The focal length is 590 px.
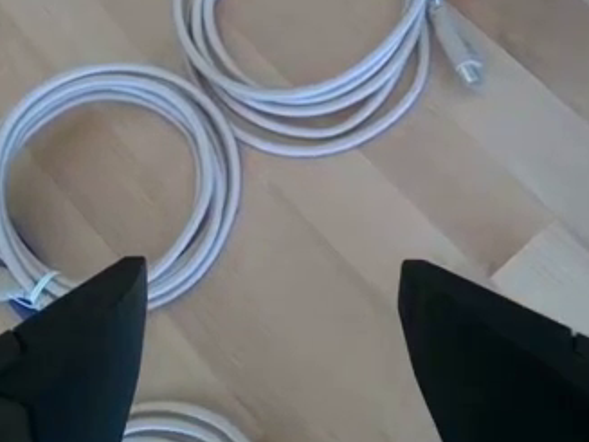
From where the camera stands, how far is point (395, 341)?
318 mm

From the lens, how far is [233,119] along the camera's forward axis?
1.085 feet

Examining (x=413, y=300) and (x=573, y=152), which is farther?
(x=573, y=152)

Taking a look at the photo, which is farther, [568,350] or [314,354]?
[314,354]

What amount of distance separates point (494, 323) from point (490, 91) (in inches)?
10.53

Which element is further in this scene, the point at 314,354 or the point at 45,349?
the point at 314,354

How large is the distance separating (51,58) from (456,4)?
24.2 cm

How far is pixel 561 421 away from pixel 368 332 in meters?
0.253

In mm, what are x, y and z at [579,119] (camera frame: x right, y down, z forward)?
(147, -53, 320)

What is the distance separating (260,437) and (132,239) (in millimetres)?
129

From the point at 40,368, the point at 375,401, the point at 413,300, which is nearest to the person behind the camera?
the point at 40,368

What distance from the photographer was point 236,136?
0.328 metres

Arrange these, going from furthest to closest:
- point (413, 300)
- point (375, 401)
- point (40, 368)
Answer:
point (375, 401)
point (413, 300)
point (40, 368)

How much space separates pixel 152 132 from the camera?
336mm

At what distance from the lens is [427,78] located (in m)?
0.326

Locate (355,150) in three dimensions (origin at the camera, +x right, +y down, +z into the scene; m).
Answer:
(0.033, -0.039, 0.327)

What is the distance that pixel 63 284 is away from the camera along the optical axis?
308 mm

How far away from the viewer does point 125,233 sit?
33.3 centimetres

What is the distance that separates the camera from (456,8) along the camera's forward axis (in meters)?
0.328

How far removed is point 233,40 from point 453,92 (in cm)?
12.7

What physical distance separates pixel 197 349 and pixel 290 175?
109mm

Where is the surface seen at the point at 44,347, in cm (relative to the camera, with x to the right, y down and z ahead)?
(-3.0, 1.5, 6.7)

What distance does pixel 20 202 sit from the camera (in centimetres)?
33.9
